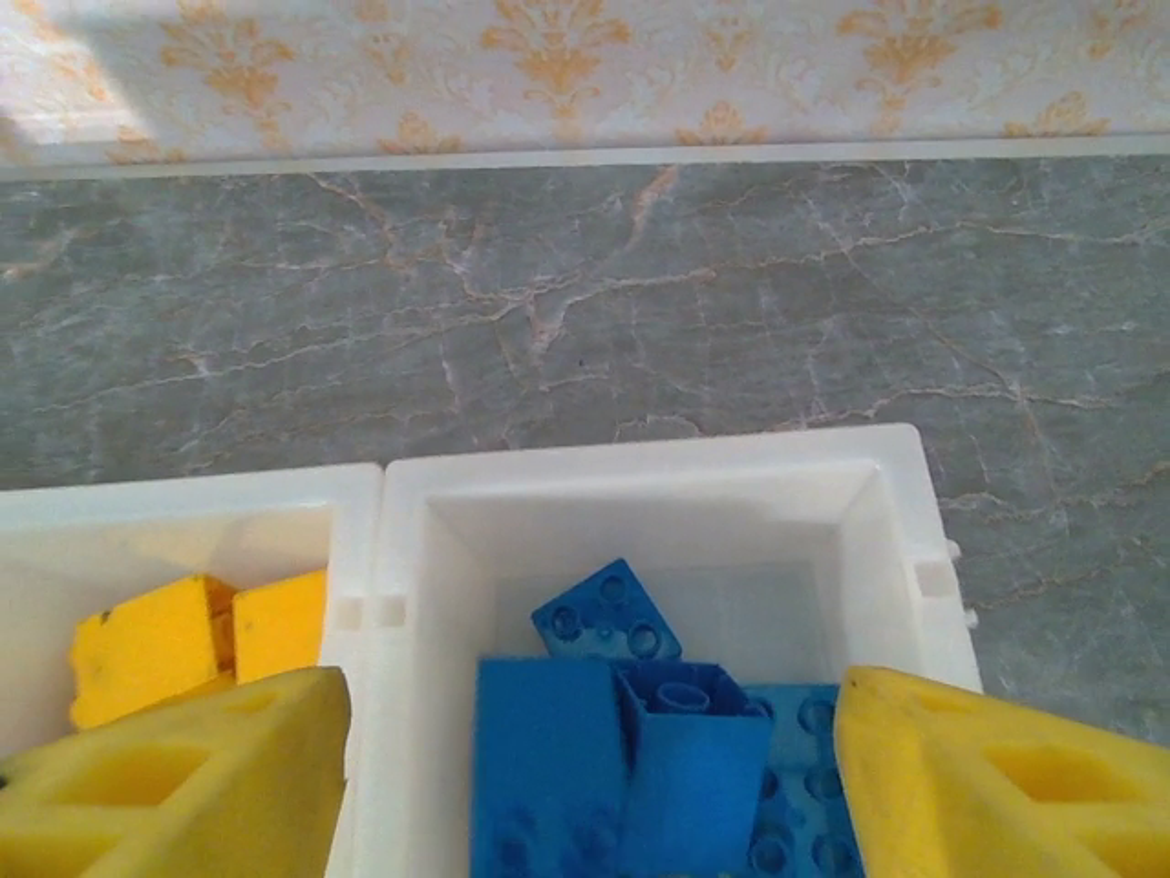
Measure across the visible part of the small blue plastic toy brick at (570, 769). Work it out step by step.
Real size ≈ 3.4 cm
Edges: (473, 767), (625, 771)
Apparent size = sqrt((625 - 473)^2 + (771 - 767)^2) = 152 px
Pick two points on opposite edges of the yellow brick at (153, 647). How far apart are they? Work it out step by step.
Real size ≈ 4.3 cm
Edges: (75, 671), (231, 625)
Apparent size = sqrt((231 - 75)^2 + (671 - 625)^2) = 163 px
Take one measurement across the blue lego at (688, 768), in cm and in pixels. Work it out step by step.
Real size ≈ 3.2 cm
Edges: (632, 770), (765, 766)
Apparent size = sqrt((765 - 632)^2 + (770 - 766)^2) = 133 px
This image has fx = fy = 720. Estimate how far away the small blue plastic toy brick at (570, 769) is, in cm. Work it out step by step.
Depth = focal length * real size / apparent size = 720 * 3.4 / 152 = 16.1 cm
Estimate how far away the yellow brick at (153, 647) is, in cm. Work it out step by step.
Depth = focal length * real size / apparent size = 720 * 4.3 / 163 = 19.0 cm
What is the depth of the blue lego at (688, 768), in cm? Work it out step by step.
Depth = focal length * real size / apparent size = 720 * 3.2 / 133 = 17.3 cm
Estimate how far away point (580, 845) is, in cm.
15.3
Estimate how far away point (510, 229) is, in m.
0.295
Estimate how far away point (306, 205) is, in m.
0.312
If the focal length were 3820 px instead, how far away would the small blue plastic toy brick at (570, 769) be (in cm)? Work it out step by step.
Depth = focal length * real size / apparent size = 3820 * 3.4 / 152 = 85.4 cm
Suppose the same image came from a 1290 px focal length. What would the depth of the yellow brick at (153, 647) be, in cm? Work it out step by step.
Depth = focal length * real size / apparent size = 1290 * 4.3 / 163 = 34.0 cm
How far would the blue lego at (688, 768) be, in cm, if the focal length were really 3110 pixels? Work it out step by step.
Depth = focal length * real size / apparent size = 3110 * 3.2 / 133 = 74.8 cm
